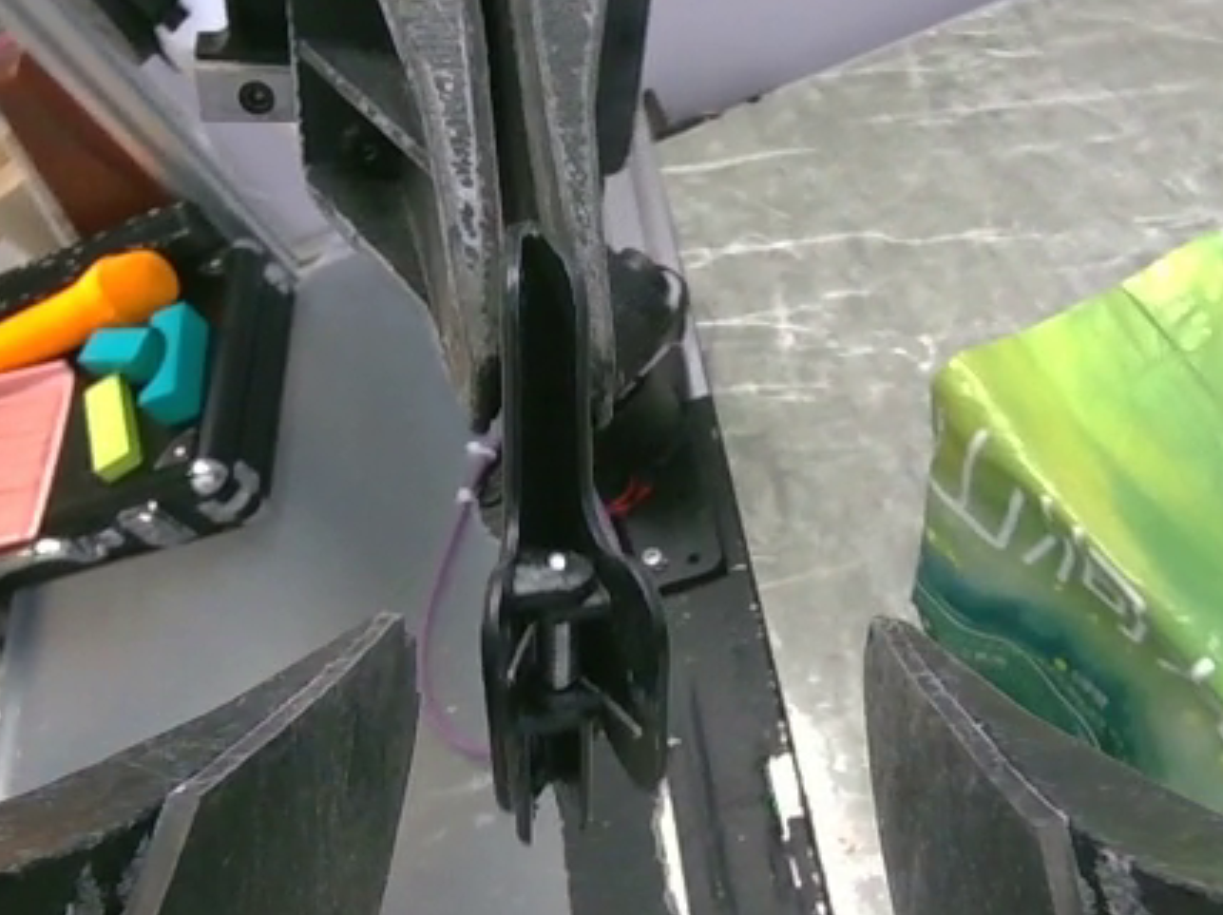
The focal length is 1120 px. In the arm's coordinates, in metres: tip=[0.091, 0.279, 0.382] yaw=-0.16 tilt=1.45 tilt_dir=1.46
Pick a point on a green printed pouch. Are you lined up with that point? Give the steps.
Green printed pouch: at (1170, 511)
Spot straight below the gripper: (636, 643)
Offset right in the picture ~ 0.091 m
Offset up in the picture ~ 0.112 m
Picture right, in the arm's axes = (cos(yaw), sin(yaw)) = (cos(-0.16), sin(-0.16)) = (0.987, -0.159)
Picture up, in the arm's axes = (-sin(yaw), cos(yaw)) = (0.159, 0.987)
Move = offset right * picture right + offset up * picture up = 0.091 * (0.987, -0.159) + 0.112 * (0.159, 0.987) = (0.108, 0.096) m
Target = tip + move = (0.091, 0.279) + (0.108, 0.096) = (0.199, 0.375) m
Distance to move = sqrt(0.108**2 + 0.096**2) = 0.144 m
Lined up (within 0.02 m)? 0.144 >= 0.02, so no
